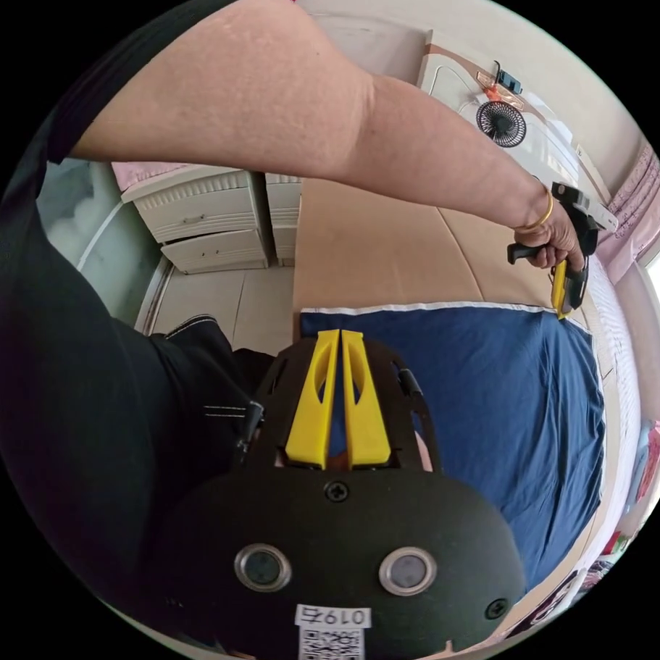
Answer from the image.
Relative to the camera, the surface at (271, 299) sits at a depth of 126.0 cm.
Relative to the camera, the surface at (191, 422) sits at a depth of 20.0 cm.
Relative to the camera, the surface at (169, 232) sits at a depth of 94.0 cm.
Relative to the camera, the surface at (453, 262) sits at a depth of 35.9 cm.
Relative to the camera, the surface at (162, 322) sits at a depth of 117.0 cm.
Relative to the camera, the surface at (322, 187) sits at a depth of 44.1 cm.
The vector from the surface at (466, 268) to the surface at (271, 299) has a length of 112.1 cm.
